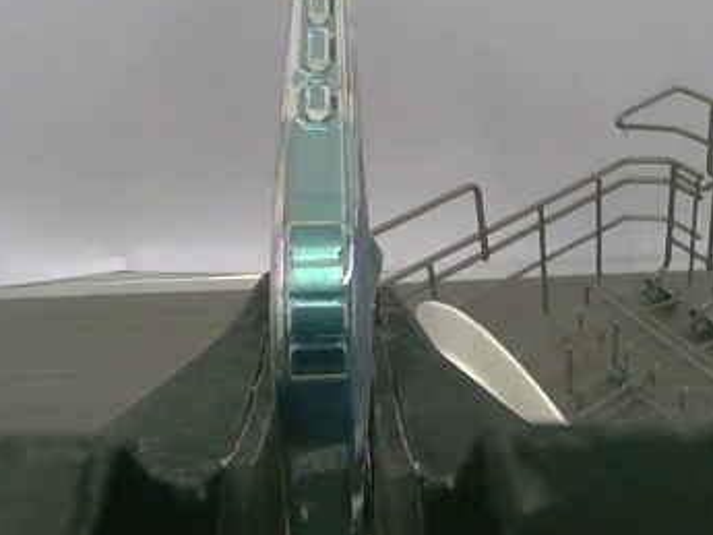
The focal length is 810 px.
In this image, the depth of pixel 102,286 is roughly 91.2 centimetres.
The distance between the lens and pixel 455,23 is 69.4 centimetres.
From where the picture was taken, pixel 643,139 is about 75.7 centimetres away.
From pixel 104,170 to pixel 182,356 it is 21.6 centimetres.
